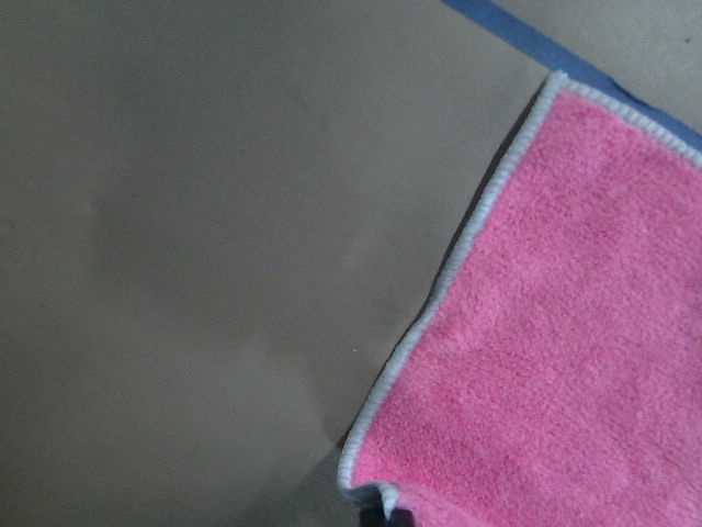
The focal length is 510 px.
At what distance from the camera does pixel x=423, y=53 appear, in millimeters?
Roughly 195 millimeters.
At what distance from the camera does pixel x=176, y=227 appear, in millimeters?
Roughly 194 millimeters.
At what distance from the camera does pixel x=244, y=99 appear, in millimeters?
Roughly 193 millimeters.
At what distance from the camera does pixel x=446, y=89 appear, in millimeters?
Roughly 197 millimeters.
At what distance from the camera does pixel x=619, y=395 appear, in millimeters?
Roughly 205 millimeters.
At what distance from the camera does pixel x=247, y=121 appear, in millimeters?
Roughly 193 millimeters.
